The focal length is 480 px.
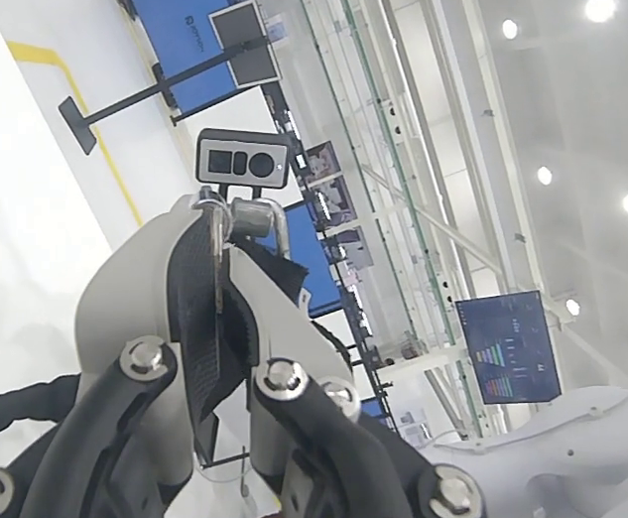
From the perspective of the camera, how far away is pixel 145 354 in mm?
87

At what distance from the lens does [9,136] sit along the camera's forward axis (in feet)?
1.60

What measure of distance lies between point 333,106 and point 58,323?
5.05 metres

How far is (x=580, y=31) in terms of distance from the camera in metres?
4.08

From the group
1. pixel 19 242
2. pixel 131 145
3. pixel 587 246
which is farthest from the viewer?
pixel 587 246

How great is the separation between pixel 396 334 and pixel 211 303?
604.4 centimetres

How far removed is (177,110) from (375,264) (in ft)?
9.91

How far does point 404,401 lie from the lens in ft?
18.29

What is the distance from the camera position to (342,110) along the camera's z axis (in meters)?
5.28

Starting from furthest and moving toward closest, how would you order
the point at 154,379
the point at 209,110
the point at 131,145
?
1. the point at 209,110
2. the point at 131,145
3. the point at 154,379

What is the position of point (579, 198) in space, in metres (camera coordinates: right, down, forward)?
(2.354, -0.545, 4.719)

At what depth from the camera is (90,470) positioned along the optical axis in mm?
69

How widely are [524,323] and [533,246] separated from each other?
1.84 m

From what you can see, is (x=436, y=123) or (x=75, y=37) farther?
(x=436, y=123)

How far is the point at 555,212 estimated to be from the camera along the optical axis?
5.01 metres

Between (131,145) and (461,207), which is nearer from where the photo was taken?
(131,145)

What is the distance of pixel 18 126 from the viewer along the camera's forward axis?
1.674 ft

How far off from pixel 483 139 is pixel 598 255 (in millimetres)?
1460

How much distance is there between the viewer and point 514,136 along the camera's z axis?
5038 millimetres

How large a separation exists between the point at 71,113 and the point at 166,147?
1.48 m

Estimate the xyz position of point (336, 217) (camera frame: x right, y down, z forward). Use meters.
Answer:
(0.255, -0.475, 5.659)

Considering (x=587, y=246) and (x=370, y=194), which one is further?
(x=370, y=194)

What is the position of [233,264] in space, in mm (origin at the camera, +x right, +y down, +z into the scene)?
(-22, 2, 128)
